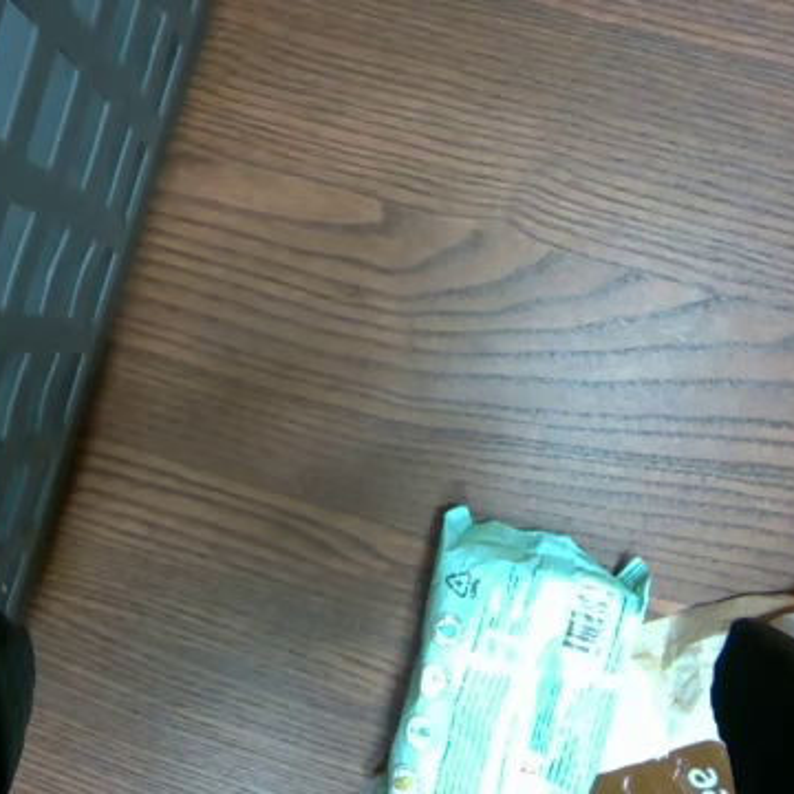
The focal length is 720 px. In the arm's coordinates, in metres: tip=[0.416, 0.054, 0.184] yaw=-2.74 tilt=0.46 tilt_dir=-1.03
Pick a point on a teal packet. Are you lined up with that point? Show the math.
Teal packet: pixel (532, 618)
Spot straight below the gripper: (389, 485)
Gap right in the image ≈ 0.053 m
Gap up in the image ≈ -0.044 m
Image right, in the arm's axes = (cos(yaw), sin(yaw)) = (cos(-2.74), sin(-2.74)) = (-0.920, -0.391)
Image up, in the arm's axes = (-sin(yaw), cos(yaw)) = (0.391, -0.920)
Move = gap right × image right + gap up × image up = 0.053 × (-0.920, -0.391) + (-0.044) × (0.391, -0.920) = (-0.066, 0.020) m
New position = tip + move = (0.416, 0.054) + (-0.066, 0.020) = (0.350, 0.074) m
Distance to move = √((-0.066)² + 0.020²) = 0.069 m
Lined up (within 0.02 m)? 0.069 ≥ 0.02, so no
